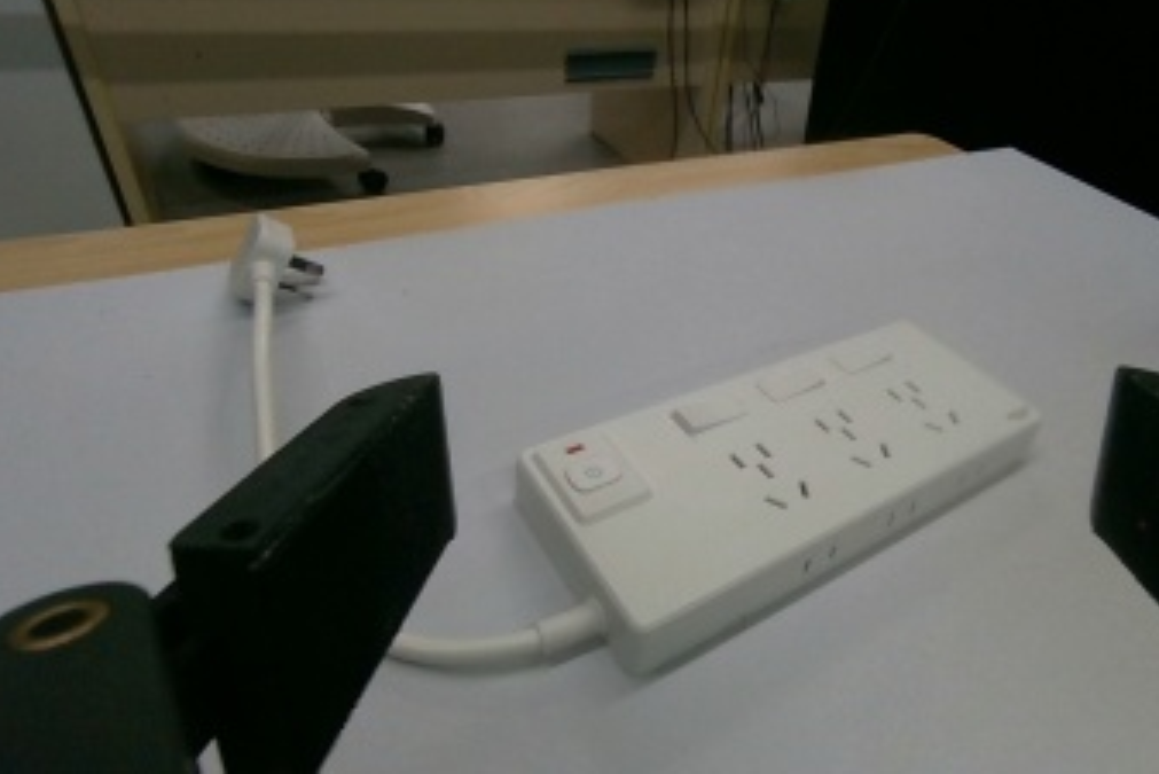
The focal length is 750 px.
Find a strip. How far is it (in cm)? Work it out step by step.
Position in the image: (789, 466)
Edges: (667, 399), (745, 624)
Apparent size = sqrt((745 - 667)^2 + (624 - 399)^2) = 238 px
True size: about 9.3 cm
Distance = focal length * true size / apparent size = 750 * 9.3 / 238 = 29.3 cm
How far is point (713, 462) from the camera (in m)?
0.278
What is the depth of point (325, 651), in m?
0.071
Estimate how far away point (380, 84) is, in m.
1.382
